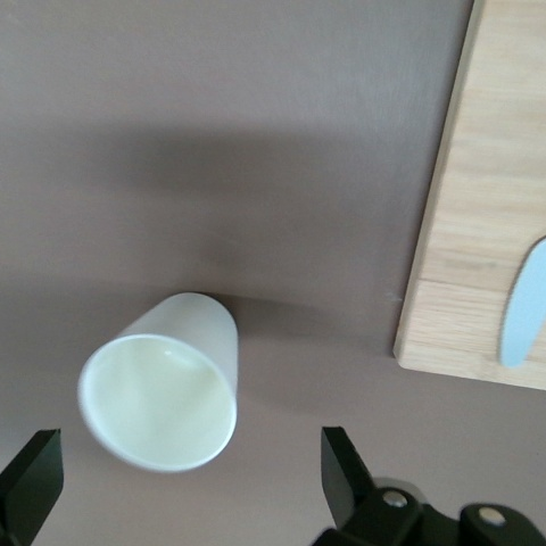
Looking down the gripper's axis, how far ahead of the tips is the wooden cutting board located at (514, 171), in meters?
About 0.06 m, forward only.

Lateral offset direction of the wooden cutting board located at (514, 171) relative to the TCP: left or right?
My answer: right.

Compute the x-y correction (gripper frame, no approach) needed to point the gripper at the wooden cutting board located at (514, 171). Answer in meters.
Go 0.15 m to the right and 0.10 m up.

